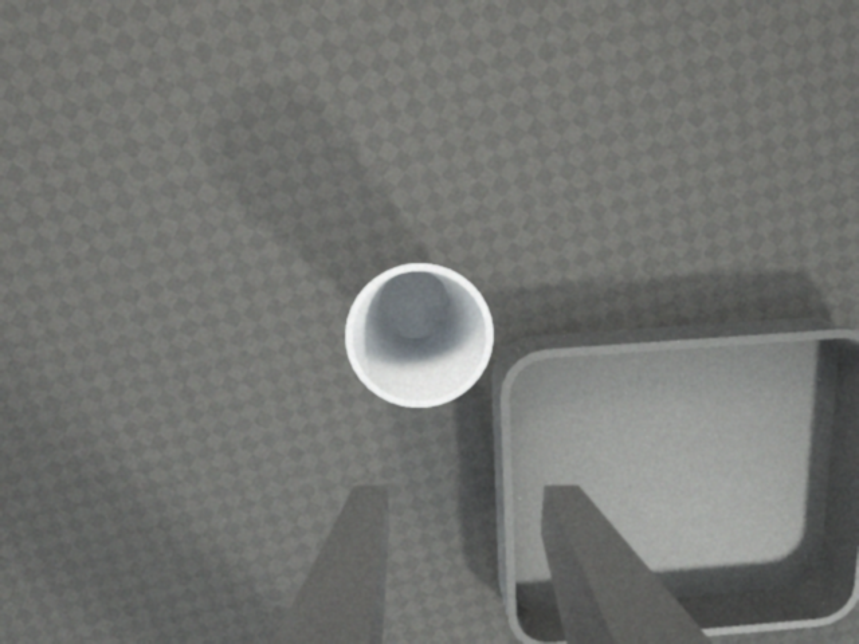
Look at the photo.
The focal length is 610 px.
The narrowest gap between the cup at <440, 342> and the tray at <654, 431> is 0.039 m.
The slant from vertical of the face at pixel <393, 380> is 7°.
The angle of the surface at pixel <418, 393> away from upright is 7°.
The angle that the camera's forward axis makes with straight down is 12°.
